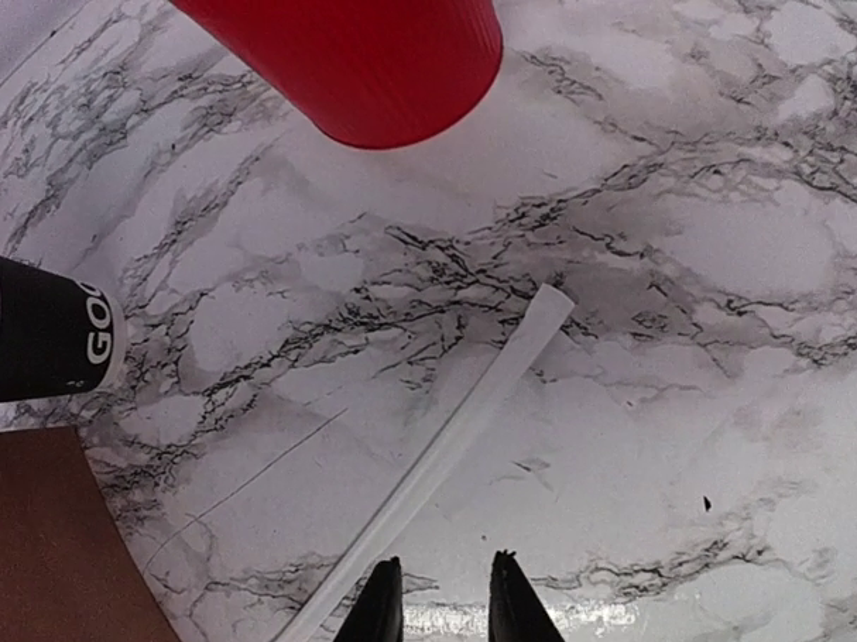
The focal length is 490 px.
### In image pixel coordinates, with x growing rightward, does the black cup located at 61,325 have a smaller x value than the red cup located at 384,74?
Yes

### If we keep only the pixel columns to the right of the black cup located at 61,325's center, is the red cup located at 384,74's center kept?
Yes

